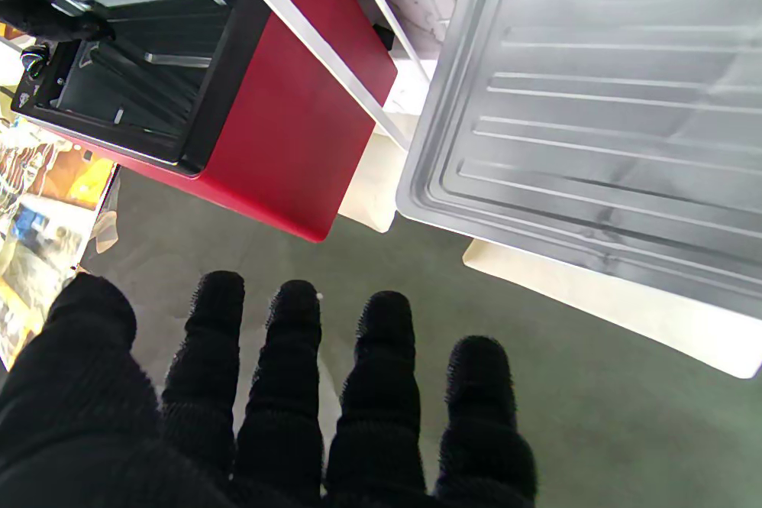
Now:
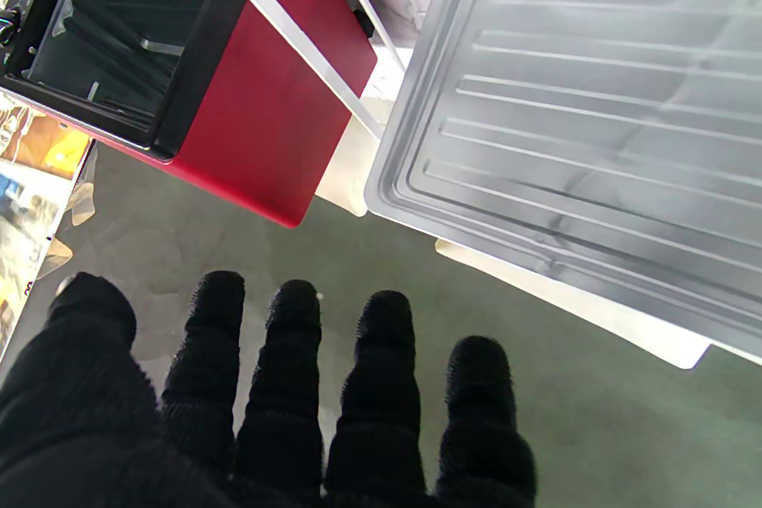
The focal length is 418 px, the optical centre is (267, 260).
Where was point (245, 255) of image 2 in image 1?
[265, 275]
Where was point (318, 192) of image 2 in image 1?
[342, 208]
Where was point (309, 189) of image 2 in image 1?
[334, 202]
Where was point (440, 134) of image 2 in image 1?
[473, 134]
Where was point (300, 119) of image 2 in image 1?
[323, 132]
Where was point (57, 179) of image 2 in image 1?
[81, 210]
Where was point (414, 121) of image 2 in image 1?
[445, 122]
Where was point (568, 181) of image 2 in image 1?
[615, 172]
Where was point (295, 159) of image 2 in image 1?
[319, 172]
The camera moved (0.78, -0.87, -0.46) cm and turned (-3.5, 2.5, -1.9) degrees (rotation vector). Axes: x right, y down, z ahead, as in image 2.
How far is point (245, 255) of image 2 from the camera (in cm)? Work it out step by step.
In image 1: (265, 275)
Lens distortion: small
Without the rotation = (265, 275) rotated by (3.5, -2.5, 1.9) degrees = (247, 249)
Disparity in y = 249 − 255 = -6 px, too small to triangulate
Depth by eye ≈ 75.3 cm
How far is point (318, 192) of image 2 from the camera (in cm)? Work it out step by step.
In image 1: (342, 208)
Lens distortion: small
Without the rotation = (342, 208) rotated by (3.5, -2.5, 1.9) degrees = (326, 185)
Disparity in x = 326 − 318 = 8 px, too small to triangulate
Depth by eye ≈ 70.3 cm
